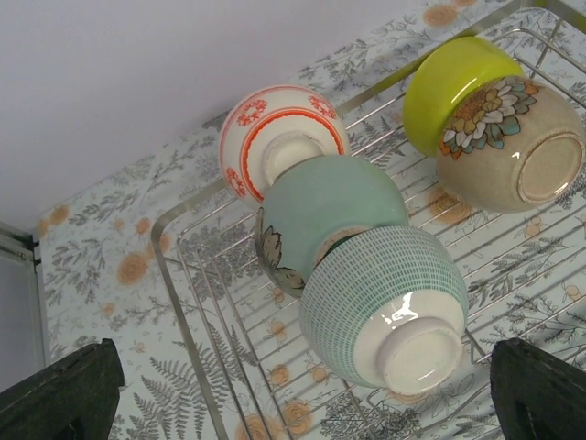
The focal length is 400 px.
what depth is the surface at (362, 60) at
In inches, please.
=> Approximately 19.9 inches
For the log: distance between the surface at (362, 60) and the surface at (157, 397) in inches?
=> Approximately 18.0 inches
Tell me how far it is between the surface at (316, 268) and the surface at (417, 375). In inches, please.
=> Approximately 3.3 inches
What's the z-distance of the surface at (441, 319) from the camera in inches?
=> Approximately 8.7 inches
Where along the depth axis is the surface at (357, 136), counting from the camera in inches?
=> Approximately 18.2 inches
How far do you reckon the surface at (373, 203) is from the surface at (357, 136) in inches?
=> Approximately 8.6 inches
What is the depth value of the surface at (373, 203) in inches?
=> Approximately 10.3 inches
